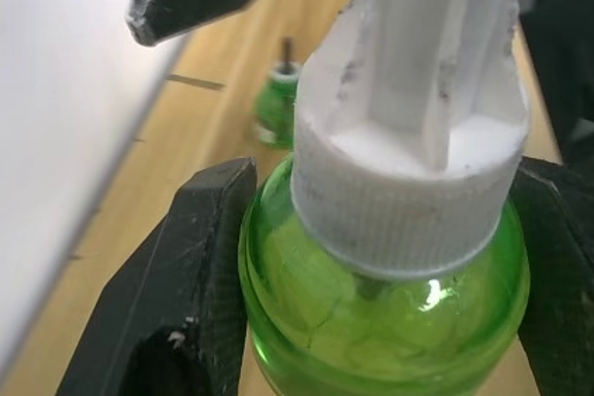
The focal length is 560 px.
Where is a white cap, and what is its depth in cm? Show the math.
Pixel: (413, 116)
Edges: (304, 66), (519, 79)
Size in pixels = √((519 − 304)² + (79 − 66)²) = 215 px
Real size ≈ 2.4 cm
Depth = focal length × real size / size in pixels = 560 × 2.4 / 215 = 6.3 cm
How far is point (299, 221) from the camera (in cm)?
6.9
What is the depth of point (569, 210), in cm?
6.9
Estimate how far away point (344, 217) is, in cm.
6.1
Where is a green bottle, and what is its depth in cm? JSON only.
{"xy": [384, 271], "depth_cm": 6.4}
